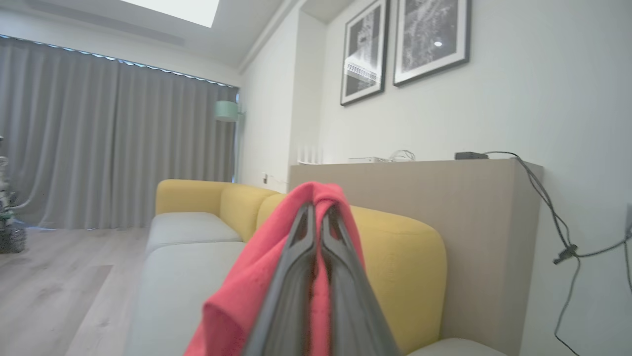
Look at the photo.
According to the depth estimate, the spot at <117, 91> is two hundred seventy-one centimetres from the camera.
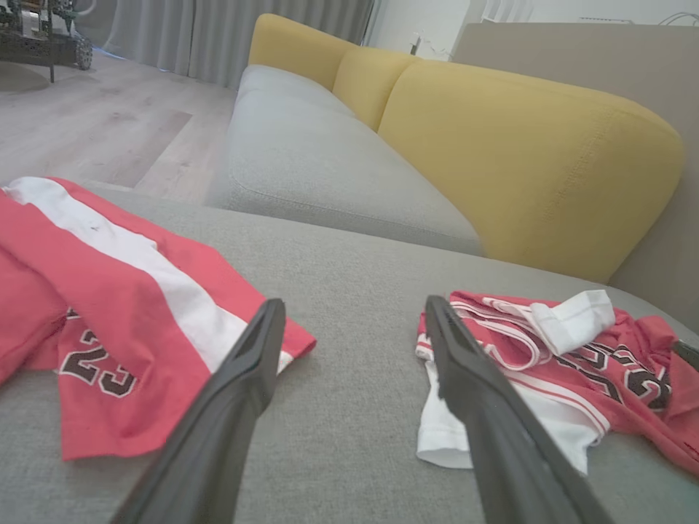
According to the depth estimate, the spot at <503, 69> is one hundred thirty centimetres from the camera.
